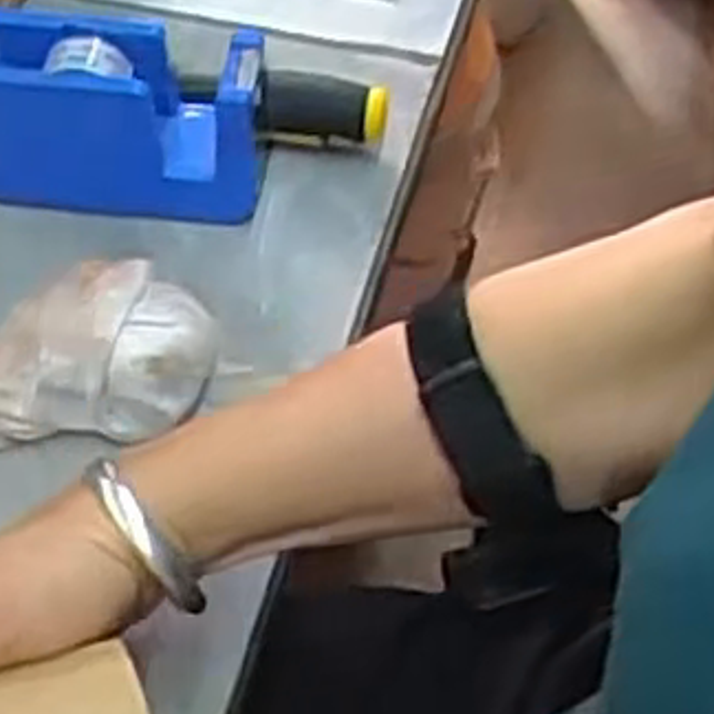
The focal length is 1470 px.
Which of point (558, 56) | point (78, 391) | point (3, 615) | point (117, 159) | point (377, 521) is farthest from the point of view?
point (558, 56)

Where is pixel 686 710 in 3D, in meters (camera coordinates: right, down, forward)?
(0.064, 0.069, 0.292)

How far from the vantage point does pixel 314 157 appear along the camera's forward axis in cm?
66.7

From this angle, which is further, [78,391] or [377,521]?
[78,391]

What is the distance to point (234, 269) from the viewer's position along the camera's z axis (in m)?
0.64

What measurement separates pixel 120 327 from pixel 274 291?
0.314 ft

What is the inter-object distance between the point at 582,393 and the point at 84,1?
15.77 inches

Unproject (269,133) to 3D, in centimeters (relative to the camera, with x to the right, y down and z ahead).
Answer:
(-4.0, -10.2, 66.3)

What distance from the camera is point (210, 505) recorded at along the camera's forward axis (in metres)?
0.45

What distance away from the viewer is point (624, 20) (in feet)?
5.36

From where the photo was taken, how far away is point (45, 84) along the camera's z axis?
59.8 cm

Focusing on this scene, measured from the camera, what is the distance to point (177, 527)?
1.494 ft

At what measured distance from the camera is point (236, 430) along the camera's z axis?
17.94 inches

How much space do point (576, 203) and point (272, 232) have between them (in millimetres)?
1028

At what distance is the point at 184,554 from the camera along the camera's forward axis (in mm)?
458

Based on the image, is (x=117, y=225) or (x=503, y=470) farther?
(x=117, y=225)

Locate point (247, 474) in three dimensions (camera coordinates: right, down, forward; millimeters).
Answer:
(-34, 36, 453)

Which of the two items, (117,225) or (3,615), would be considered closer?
(3,615)

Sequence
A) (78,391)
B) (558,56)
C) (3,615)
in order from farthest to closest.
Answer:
(558,56), (78,391), (3,615)

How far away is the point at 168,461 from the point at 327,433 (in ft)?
0.17

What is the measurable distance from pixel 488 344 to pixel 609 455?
5.1 cm

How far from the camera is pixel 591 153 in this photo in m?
1.60

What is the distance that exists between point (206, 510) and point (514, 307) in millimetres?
114
